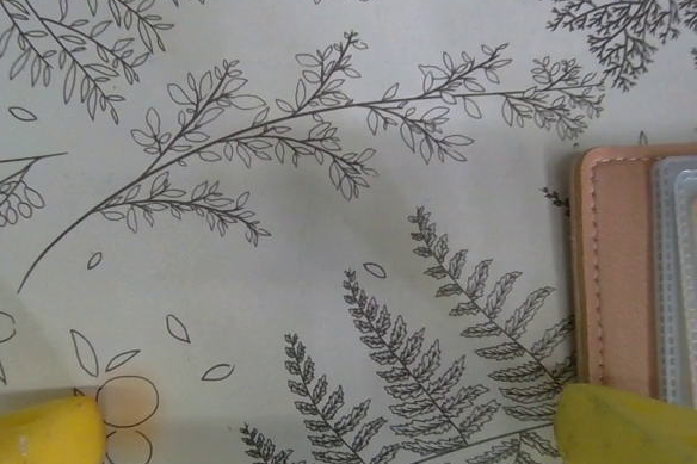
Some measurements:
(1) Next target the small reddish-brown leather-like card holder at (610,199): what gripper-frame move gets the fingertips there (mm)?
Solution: Right 59 millimeters, then up 38 millimeters, then forward 21 millimeters.
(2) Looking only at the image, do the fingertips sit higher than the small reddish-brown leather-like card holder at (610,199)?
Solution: No.
